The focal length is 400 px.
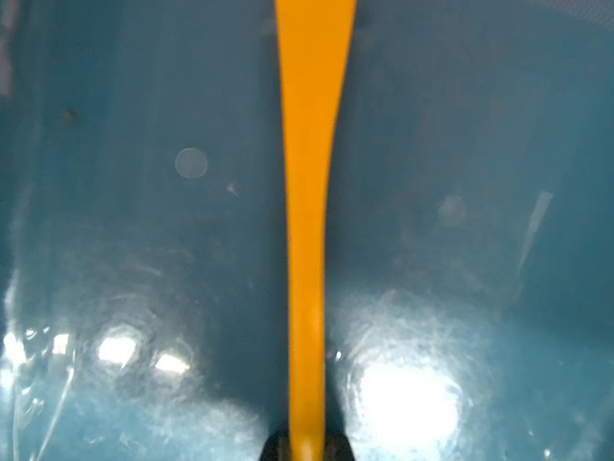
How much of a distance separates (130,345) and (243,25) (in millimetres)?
62

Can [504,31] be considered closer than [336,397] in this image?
Yes

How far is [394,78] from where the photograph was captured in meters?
0.07

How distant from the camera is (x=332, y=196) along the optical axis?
0.07 meters

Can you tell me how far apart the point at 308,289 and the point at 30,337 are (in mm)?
58

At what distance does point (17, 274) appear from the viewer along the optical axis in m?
0.08

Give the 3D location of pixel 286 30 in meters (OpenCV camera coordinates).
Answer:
(-0.003, -0.029, 0.063)

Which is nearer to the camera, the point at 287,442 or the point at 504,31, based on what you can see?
the point at 504,31

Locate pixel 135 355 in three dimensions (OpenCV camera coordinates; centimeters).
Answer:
(-3.6, 2.4, 8.3)

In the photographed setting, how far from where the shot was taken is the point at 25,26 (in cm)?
6.2

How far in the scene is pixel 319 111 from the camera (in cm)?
6.6

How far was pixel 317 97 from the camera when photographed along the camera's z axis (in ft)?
0.21

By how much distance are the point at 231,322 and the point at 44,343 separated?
3.9 cm

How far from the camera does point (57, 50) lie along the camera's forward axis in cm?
6.4

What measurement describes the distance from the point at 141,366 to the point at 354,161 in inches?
2.33

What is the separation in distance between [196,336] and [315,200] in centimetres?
3.7

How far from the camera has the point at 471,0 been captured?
6.3 centimetres

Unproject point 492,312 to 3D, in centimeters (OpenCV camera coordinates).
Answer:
(3.8, 1.5, 8.1)

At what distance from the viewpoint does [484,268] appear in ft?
0.26

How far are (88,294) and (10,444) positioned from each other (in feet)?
0.14
